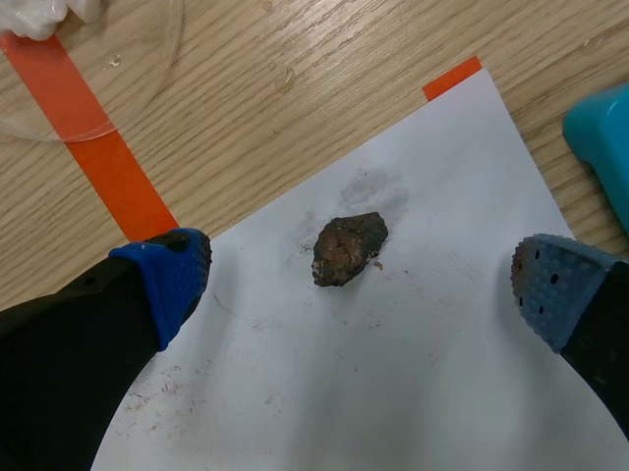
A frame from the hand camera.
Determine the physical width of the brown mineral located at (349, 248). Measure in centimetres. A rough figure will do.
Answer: 2 centimetres.
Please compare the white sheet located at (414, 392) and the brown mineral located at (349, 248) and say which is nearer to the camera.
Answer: The brown mineral.
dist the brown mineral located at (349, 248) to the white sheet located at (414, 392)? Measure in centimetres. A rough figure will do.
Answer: 6 centimetres.
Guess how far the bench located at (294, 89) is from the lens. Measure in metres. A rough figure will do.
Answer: 0.13 metres.
